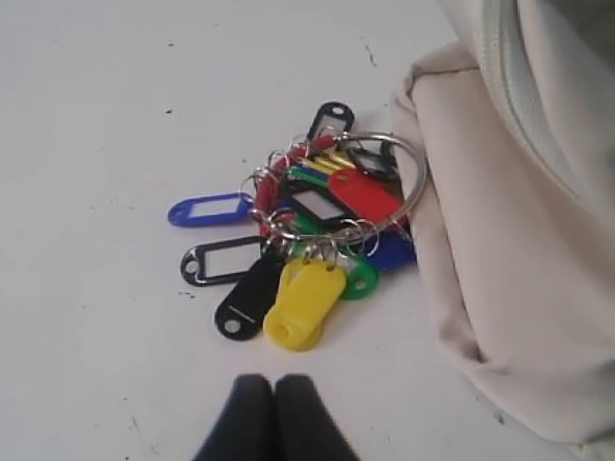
From the camera's point of view, is the key tags seen at (307,236) or point (598,440) farther away? key tags seen at (307,236)
From the camera's point of view, is point (159,88) or point (397,338) farther away? point (159,88)
From the camera's point of view, is point (310,69) or point (108,286) farther away? point (310,69)
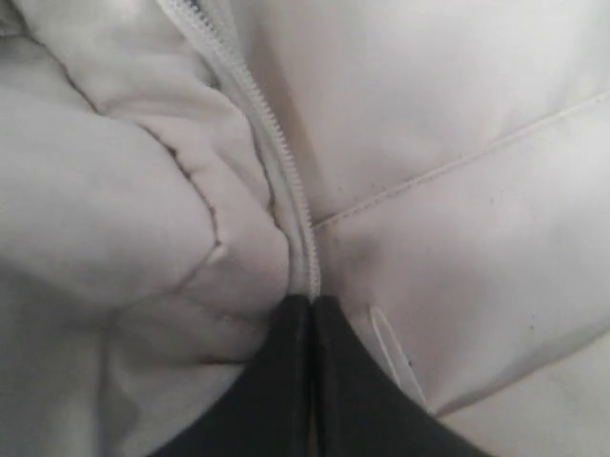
From the camera's point of view, is point (583,213) or point (225,127) farther away? point (583,213)
From the camera's point of view, is point (125,419) or point (249,387) farther away? point (125,419)
From the camera's point of view, is point (413,416) or point (525,193) farther away? point (525,193)
